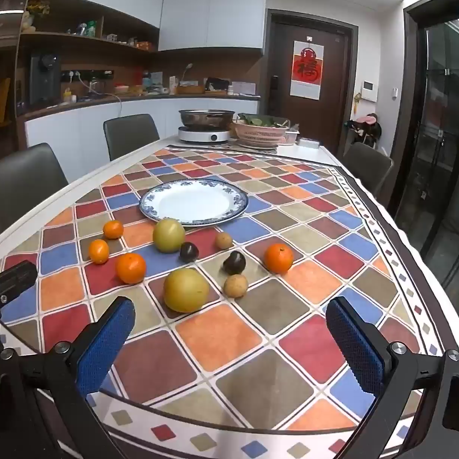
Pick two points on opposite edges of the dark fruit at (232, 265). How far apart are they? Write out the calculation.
Actual span ~ 3.1 cm
Edges: (227, 273), (242, 254)
Span in the image = sqrt((242 - 227)**2 + (273 - 254)**2) = 24 px
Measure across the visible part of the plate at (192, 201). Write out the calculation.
Actual span ~ 21.5 cm
Edges: (140, 202), (248, 202)
Span in the image = 248 - 140 = 108 px
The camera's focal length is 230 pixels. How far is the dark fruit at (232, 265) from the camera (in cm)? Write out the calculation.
Depth = focal length * actual span / span in the image = 230 * 3.1 / 24 = 29.7 cm
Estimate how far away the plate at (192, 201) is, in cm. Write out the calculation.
Depth = focal length * actual span / span in the image = 230 * 21.5 / 108 = 45.8 cm
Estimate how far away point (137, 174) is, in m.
0.610
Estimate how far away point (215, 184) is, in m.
0.536
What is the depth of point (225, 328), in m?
0.228
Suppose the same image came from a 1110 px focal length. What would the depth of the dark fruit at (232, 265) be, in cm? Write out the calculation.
Depth = focal length * actual span / span in the image = 1110 * 3.1 / 24 = 143.4 cm
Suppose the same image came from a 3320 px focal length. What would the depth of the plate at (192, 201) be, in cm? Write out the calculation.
Depth = focal length * actual span / span in the image = 3320 * 21.5 / 108 = 660.9 cm
